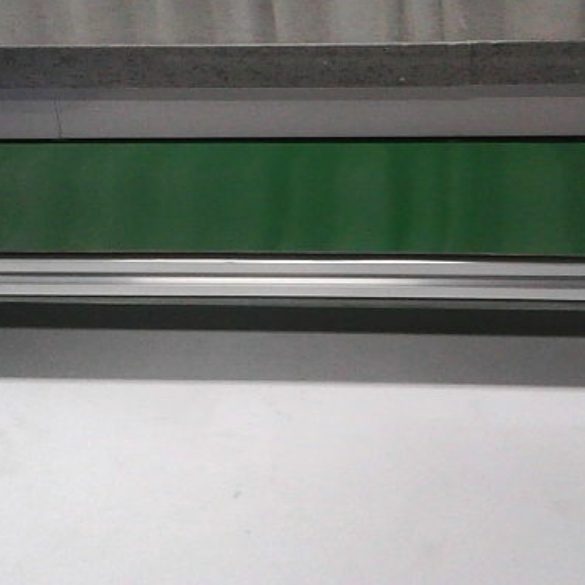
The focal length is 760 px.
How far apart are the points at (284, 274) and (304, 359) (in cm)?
5.5
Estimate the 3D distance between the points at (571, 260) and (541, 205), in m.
0.054
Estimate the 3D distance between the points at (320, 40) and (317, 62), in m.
0.018
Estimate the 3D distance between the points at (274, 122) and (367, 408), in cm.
38.7
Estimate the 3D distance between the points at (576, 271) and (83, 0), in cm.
115.0
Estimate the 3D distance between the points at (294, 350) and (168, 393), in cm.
6.9
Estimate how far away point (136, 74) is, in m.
0.660
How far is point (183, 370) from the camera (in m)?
0.389
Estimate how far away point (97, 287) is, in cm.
37.0
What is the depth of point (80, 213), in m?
0.401
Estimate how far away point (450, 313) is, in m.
0.432
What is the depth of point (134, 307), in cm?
44.3
